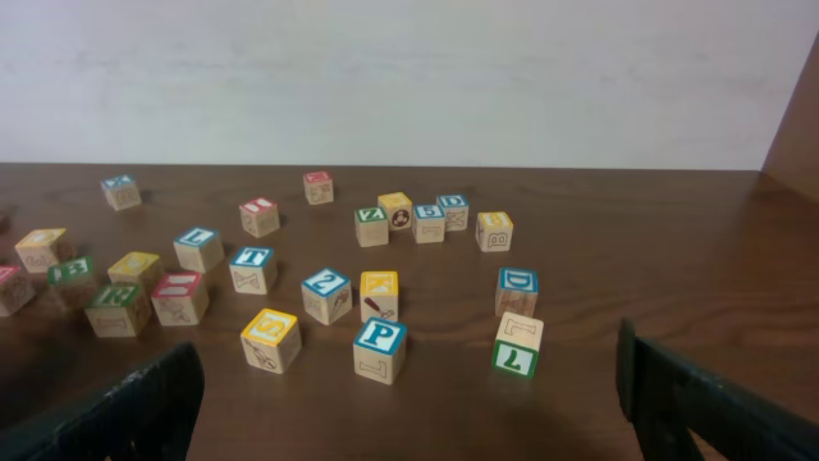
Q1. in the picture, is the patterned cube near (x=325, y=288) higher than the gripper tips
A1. yes

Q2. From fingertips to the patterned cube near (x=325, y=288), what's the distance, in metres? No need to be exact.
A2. 0.25 metres

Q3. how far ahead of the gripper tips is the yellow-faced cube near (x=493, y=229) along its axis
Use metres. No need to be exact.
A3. 0.32 metres

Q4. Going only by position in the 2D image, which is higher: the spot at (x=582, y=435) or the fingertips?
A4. the fingertips

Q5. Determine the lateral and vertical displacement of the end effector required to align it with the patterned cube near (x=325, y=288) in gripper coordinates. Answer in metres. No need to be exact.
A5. left 0.07 metres, down 0.11 metres

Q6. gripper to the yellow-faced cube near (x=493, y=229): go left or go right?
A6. right

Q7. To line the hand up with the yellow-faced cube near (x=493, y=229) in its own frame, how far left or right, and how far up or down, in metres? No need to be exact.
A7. right 0.09 metres, down 0.11 metres

